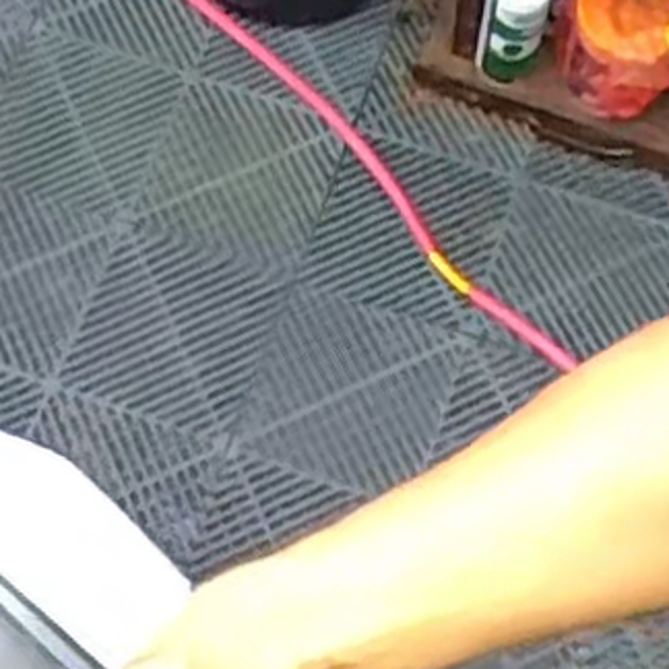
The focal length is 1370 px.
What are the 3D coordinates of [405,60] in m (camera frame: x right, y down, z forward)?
(0.082, -0.316, 1.559)

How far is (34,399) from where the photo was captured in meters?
1.393

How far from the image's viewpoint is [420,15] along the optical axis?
1.635m

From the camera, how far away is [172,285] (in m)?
1.458

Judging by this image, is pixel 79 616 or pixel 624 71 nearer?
pixel 79 616

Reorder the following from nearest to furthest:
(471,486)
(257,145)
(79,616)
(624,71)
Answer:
1. (471,486)
2. (79,616)
3. (624,71)
4. (257,145)

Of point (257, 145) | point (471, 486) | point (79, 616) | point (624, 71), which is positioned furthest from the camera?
point (257, 145)

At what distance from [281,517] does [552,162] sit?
49.0 centimetres

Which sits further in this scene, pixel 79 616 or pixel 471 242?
pixel 471 242

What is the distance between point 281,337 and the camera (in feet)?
4.754

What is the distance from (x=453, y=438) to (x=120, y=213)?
17.03 inches

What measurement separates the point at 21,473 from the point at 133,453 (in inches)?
34.18

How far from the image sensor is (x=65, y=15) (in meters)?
1.574

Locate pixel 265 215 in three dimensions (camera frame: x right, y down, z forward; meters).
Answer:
(-0.076, -0.130, 1.490)

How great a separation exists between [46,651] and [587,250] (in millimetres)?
1075

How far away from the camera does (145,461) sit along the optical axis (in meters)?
1.380

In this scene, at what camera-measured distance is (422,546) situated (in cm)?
43.6

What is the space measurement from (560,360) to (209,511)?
390 millimetres

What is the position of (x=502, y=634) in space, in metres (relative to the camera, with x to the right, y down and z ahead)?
(0.053, 0.094, 0.437)

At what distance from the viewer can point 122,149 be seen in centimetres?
151.3

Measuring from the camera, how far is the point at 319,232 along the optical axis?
1.491 meters

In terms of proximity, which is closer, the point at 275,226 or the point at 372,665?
the point at 372,665

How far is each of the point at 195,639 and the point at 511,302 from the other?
41.27 inches
